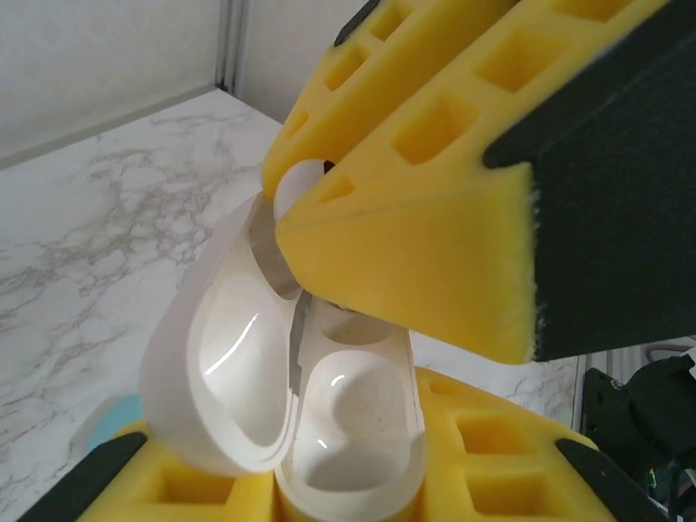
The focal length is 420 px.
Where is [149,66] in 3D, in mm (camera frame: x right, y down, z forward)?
(-301, -296, 643)

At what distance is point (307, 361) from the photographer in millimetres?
70

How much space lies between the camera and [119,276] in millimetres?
435

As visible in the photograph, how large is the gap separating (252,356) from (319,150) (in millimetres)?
40

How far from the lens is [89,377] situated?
360mm

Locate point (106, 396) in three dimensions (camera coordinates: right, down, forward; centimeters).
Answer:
(-20.2, 11.5, 35.4)

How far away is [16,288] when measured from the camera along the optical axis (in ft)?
1.293

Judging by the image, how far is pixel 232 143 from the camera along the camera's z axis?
25.69 inches

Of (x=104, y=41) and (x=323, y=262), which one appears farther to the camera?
(x=104, y=41)

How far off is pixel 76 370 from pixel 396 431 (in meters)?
0.389

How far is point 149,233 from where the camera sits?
48.6 centimetres

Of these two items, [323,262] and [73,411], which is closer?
[323,262]

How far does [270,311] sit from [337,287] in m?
0.012

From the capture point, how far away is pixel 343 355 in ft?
0.232

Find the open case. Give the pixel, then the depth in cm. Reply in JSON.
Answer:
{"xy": [327, 436], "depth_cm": 6.3}

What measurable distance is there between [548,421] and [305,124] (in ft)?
0.214

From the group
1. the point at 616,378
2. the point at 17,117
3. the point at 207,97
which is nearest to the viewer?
the point at 17,117

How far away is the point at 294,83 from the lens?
75.9cm
